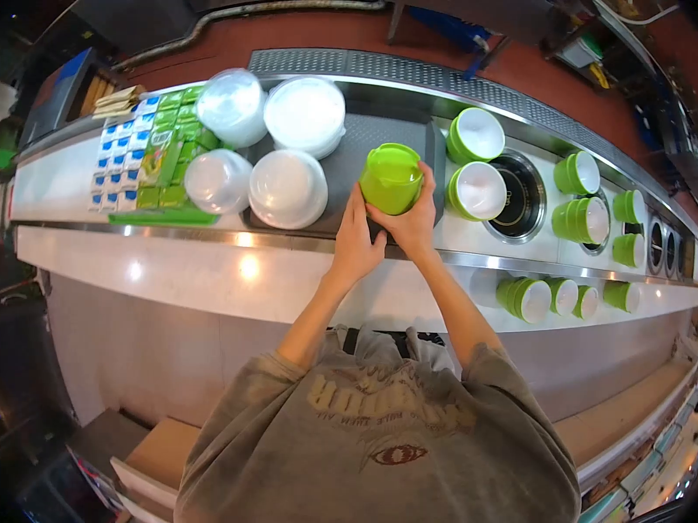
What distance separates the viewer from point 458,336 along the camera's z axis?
394 mm

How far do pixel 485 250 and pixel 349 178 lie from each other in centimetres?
35.4

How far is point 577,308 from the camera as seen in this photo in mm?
621

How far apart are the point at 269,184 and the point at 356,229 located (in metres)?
0.15

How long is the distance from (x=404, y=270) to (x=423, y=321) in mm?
150

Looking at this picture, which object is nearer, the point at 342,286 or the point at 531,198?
the point at 342,286

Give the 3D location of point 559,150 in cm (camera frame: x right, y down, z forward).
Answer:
(59.6, -31.1, 53.5)

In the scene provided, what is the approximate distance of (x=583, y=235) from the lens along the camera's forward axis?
18.02 inches

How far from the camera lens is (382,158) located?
40.0cm

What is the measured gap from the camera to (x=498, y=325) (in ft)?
2.45

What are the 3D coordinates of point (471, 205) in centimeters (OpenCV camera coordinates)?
(24.5, -11.1, 49.1)

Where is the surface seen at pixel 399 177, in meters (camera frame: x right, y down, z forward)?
(0.079, -0.131, 0.401)

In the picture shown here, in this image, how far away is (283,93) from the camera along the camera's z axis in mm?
392

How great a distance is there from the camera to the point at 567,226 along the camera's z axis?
1.646ft

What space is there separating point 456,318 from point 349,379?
19.8cm

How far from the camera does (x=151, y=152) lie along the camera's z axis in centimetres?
35.4

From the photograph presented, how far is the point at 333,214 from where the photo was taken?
536mm

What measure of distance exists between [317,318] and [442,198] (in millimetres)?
338

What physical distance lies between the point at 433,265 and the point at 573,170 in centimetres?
48.3
